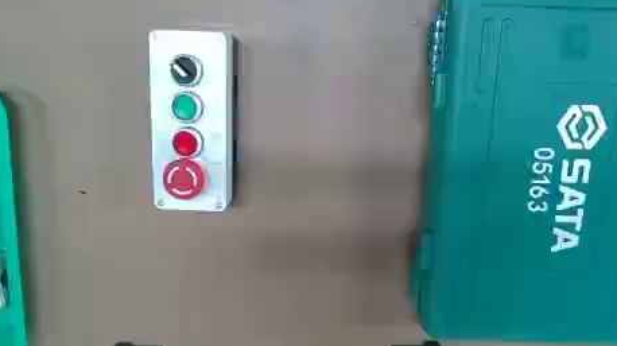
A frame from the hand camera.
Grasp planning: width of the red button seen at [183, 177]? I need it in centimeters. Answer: roughly 4.0 cm
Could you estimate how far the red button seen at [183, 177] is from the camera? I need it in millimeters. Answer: roughly 494 mm
